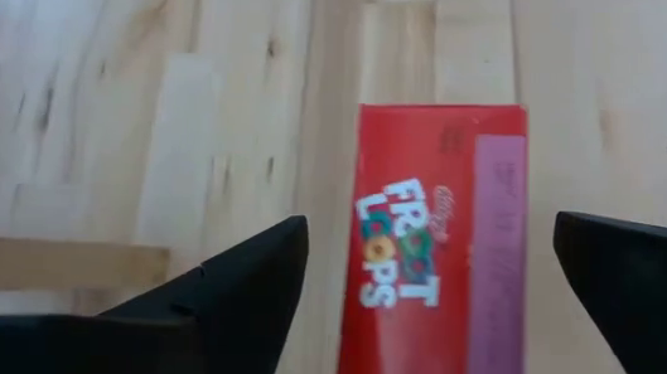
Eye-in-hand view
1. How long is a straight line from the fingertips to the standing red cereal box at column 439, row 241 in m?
about 0.019 m
